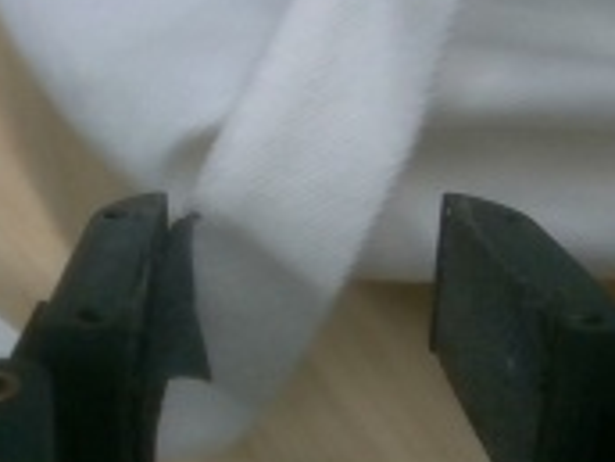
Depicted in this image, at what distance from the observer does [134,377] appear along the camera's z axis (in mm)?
74

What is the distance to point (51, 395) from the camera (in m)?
0.067

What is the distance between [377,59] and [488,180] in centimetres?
5.6

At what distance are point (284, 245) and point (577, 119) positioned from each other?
77mm

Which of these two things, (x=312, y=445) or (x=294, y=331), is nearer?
(x=294, y=331)

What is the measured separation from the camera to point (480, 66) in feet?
0.515

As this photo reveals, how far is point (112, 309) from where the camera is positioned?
0.075m

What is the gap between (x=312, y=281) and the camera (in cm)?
11.3

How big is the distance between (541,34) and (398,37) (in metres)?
0.054

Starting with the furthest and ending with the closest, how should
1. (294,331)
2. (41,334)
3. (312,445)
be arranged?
(312,445)
(294,331)
(41,334)

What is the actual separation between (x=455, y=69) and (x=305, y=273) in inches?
2.54

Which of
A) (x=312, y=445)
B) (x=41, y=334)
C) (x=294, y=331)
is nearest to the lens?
(x=41, y=334)

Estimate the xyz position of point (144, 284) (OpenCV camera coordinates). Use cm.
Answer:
(-1.8, 0.6, 8.2)

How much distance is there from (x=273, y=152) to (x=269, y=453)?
0.272ft

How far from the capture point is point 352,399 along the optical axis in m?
0.173

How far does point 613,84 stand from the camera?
0.156 meters

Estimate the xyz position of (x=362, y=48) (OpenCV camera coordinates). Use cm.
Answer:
(0.8, -2.8, 11.9)

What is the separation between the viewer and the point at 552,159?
16.5 centimetres

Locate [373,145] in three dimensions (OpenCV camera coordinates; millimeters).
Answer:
(9, -12, 113)

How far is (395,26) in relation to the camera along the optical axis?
4.74 inches

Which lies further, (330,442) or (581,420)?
(330,442)
